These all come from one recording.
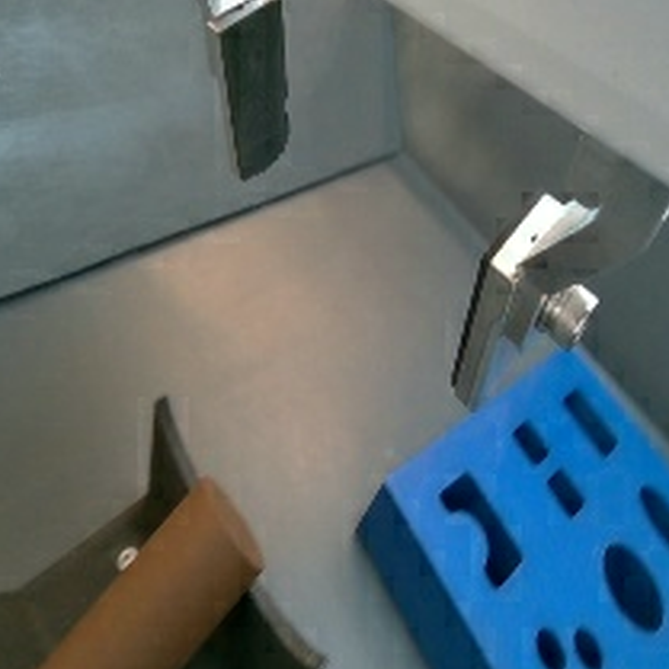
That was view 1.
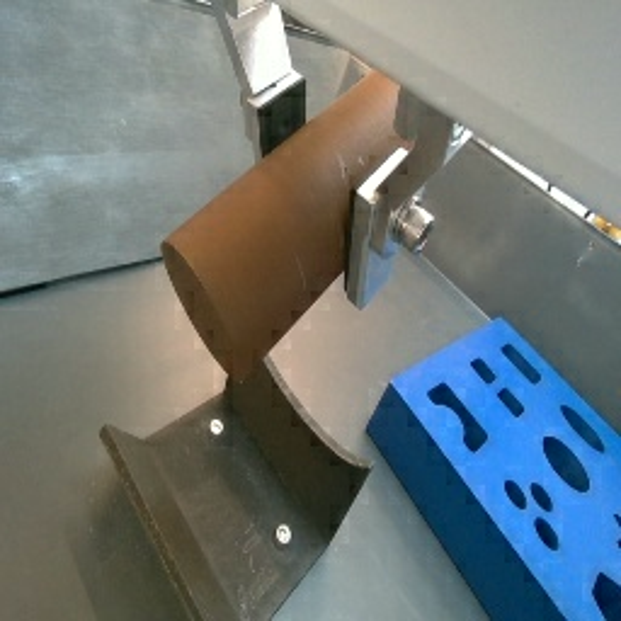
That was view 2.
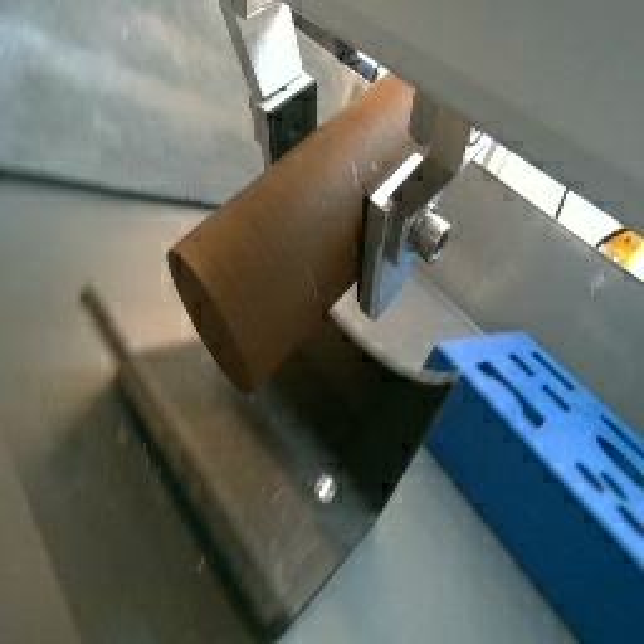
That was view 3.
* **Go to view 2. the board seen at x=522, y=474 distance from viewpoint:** 0.303 m
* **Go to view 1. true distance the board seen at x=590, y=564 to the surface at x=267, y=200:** 0.340 m
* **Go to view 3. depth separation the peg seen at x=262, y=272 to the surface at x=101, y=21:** 0.207 m
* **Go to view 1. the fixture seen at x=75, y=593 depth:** 0.247 m
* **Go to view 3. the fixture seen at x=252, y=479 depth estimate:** 0.175 m
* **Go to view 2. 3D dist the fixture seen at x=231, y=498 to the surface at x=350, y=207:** 0.189 m
